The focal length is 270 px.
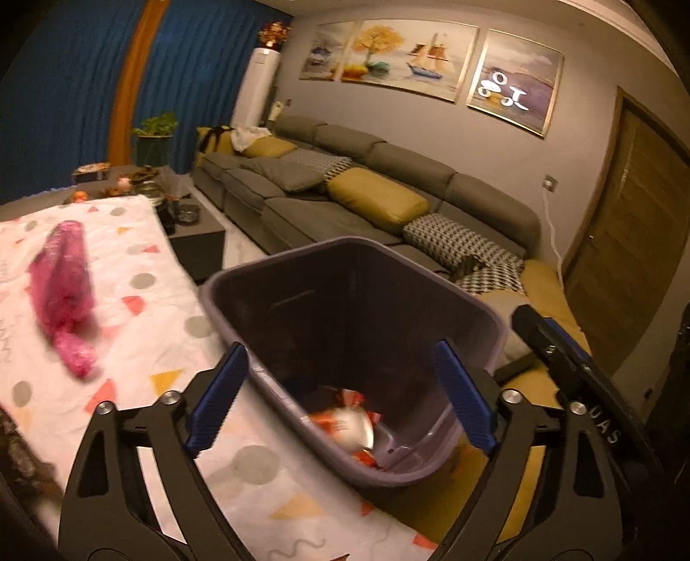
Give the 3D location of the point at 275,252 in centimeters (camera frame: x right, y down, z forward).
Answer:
(-37.5, -12.9, 144.8)

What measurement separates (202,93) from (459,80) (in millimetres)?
2631

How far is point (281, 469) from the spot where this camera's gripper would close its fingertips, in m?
0.10

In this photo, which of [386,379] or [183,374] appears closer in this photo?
[183,374]

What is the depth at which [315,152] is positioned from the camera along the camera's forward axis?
6.376 feet

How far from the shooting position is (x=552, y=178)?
1174 millimetres

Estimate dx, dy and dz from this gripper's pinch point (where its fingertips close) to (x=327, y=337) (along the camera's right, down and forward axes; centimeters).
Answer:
(-2.1, 5.5, 24.3)

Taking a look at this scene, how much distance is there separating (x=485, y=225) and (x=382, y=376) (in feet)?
4.50

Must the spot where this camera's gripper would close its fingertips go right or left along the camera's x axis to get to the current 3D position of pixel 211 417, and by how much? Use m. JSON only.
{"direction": "left", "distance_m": 0.043}

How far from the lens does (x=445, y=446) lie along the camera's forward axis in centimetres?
11.6

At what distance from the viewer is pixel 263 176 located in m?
1.66

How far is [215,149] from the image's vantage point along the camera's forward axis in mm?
2092

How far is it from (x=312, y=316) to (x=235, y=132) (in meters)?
2.51

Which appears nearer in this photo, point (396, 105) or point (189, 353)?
point (189, 353)

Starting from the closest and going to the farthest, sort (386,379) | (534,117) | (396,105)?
(386,379) < (534,117) < (396,105)

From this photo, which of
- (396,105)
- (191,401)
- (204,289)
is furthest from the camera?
(396,105)

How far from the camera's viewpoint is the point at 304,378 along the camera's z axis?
1.214ft

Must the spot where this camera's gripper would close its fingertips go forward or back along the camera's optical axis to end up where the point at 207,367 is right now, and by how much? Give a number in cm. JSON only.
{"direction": "forward", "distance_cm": 5.1}

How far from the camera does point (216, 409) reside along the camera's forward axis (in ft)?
0.24

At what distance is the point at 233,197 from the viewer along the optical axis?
1.66m

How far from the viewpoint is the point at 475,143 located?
1.45m

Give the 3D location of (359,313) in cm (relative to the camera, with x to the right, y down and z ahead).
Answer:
(2.3, 5.1, 35.6)

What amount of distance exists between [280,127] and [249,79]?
856 millimetres

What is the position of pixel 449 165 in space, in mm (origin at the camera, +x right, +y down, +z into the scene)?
(743, -761, 1609)

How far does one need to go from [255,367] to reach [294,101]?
3069 mm

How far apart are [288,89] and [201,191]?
156.6 centimetres
